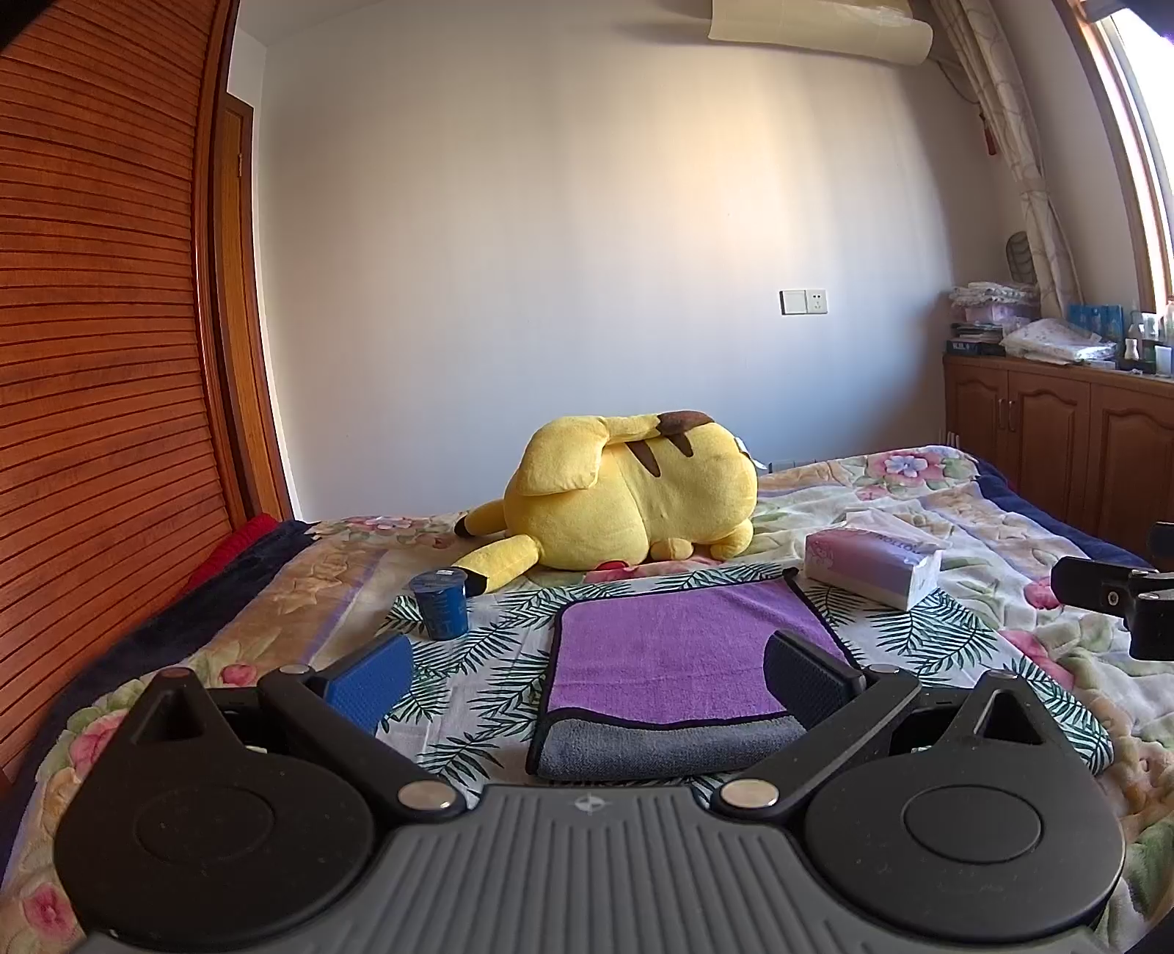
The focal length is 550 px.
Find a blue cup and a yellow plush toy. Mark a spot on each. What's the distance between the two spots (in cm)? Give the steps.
Blue cup: at (438, 591), depth ≈ 57.6 cm
Yellow plush toy: at (596, 492), depth ≈ 77.4 cm
Offset in the image plane ≈ 20.7 cm
Depth offset = 77.4 − 57.6 = 19.8 cm
Distance = √(offset in the image plane² + depth offset²) = √(20.7² + 19.8²) = 28.6 cm
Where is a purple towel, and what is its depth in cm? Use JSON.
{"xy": [654, 680], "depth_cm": 47.6}
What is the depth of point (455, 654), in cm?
56.0
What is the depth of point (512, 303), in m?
1.691
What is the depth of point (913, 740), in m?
0.083
